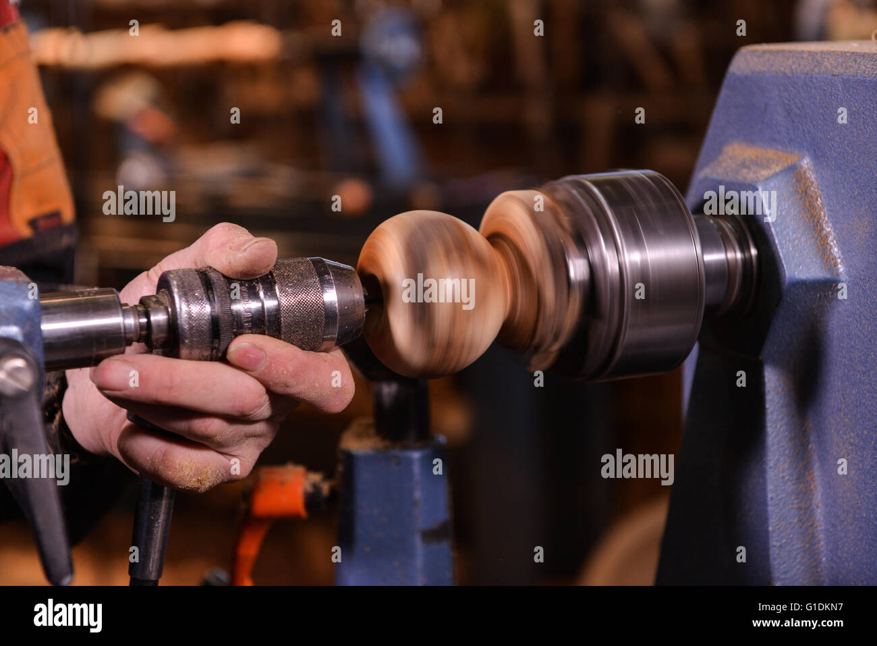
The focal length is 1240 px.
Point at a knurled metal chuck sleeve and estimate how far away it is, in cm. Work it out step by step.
Pixel: (254, 309)
Edges: (144, 318), (363, 298)
Size in pixels = sqrt((363 - 144)**2 + (318 - 298)**2) = 220 px
Physical size ~ 10.8 cm
Distance = focal length * physical size / size in pixels = 1240 * 10.8 / 220 = 60.9 cm
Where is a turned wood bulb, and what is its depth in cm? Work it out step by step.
Pixel: (462, 287)
Edges: (368, 313), (562, 262)
Size in pixels = sqrt((562 - 368)**2 + (313 - 262)**2) = 201 px
Physical size ~ 10.6 cm
Distance = focal length * physical size / size in pixels = 1240 * 10.6 / 201 = 65.4 cm
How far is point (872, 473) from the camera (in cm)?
65.7
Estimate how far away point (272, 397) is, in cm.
62.8
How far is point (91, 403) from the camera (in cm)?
71.1
